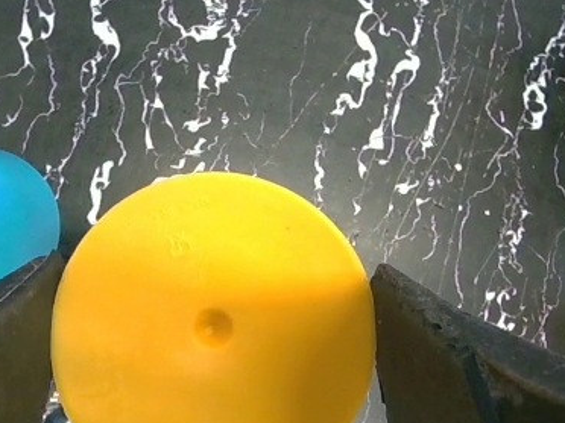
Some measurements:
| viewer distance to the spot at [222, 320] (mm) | 134 |
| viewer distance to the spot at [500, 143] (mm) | 554 |
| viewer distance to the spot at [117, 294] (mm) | 130 |
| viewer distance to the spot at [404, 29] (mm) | 533 |
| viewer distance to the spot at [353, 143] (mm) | 517 |
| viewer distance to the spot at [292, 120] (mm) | 504 |
